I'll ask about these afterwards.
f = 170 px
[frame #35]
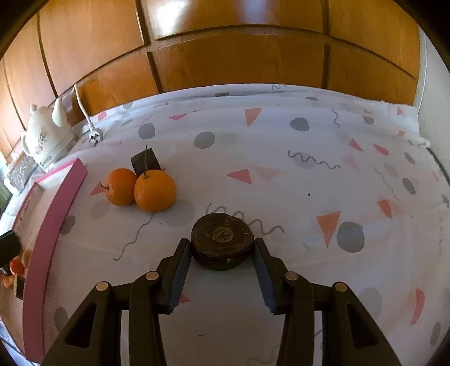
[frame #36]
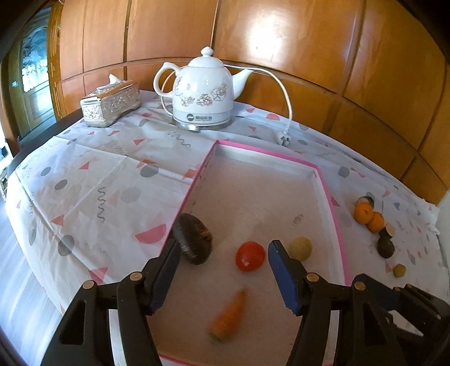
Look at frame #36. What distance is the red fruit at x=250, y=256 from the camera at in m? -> 0.152 metres
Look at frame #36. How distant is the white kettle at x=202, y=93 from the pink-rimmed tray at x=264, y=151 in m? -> 0.178 metres
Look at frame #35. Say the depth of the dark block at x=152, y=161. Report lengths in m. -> 0.165 metres
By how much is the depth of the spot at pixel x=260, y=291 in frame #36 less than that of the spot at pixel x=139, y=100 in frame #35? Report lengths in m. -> 0.172 metres
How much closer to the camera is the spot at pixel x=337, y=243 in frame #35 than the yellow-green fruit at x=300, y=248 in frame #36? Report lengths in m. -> 0.053 metres
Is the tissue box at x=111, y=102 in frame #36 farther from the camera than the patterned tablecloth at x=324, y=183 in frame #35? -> yes
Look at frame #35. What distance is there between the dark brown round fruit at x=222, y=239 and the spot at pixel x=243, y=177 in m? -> 0.081 metres
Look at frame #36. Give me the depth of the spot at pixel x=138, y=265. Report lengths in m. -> 0.151 metres
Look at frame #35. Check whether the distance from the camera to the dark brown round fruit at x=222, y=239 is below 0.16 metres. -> yes
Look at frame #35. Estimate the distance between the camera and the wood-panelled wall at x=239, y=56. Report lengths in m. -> 0.271 metres
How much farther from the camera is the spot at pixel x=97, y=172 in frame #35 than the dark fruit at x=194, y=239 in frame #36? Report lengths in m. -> 0.066 metres
